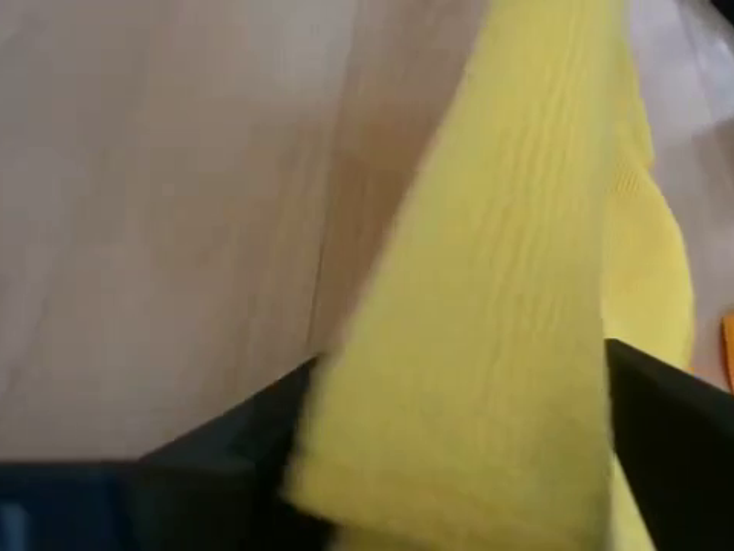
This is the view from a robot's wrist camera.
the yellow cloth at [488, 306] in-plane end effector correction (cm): 0.3 to the left, then 2.1 up
